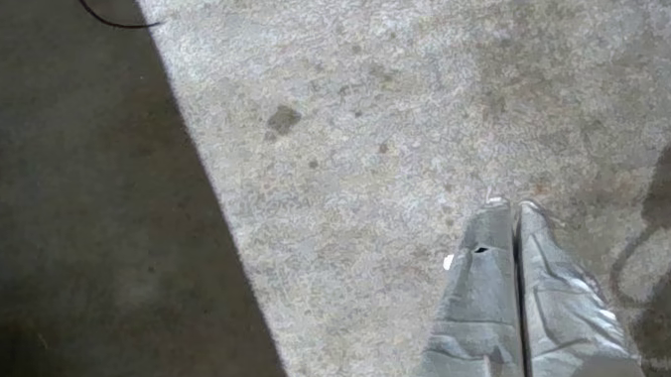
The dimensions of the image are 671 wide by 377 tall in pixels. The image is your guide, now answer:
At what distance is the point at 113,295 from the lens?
1.796ft

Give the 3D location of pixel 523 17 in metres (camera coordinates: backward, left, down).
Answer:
(-0.437, -0.129, -0.117)

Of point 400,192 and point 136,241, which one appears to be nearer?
point 400,192

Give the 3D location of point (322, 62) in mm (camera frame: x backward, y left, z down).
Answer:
(-474, 7, -88)

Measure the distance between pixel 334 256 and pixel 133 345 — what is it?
7.39 inches

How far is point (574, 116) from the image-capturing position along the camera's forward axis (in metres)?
0.44

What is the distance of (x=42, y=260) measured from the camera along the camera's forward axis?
556 mm

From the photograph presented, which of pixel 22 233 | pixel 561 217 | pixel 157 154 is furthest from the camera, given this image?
pixel 22 233

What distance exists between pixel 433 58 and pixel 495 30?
0.05 meters

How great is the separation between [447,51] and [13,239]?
14.62 inches

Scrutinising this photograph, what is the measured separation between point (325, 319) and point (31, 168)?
0.824ft

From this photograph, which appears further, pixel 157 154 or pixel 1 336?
pixel 1 336

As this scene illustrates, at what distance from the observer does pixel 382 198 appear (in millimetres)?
483

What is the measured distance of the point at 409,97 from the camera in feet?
1.52

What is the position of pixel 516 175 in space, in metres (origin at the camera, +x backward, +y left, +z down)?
(-0.457, -0.132, -0.010)

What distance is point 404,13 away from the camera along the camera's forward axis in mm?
455

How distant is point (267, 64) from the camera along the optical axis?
1.588 feet

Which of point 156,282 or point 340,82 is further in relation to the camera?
point 156,282

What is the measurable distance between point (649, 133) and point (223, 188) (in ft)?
1.03

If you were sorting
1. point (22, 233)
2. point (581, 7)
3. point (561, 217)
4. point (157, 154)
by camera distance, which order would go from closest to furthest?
point (581, 7), point (561, 217), point (157, 154), point (22, 233)

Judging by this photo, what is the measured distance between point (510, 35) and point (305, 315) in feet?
0.86

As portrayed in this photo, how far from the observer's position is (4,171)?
548 mm

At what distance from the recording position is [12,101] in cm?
53.5
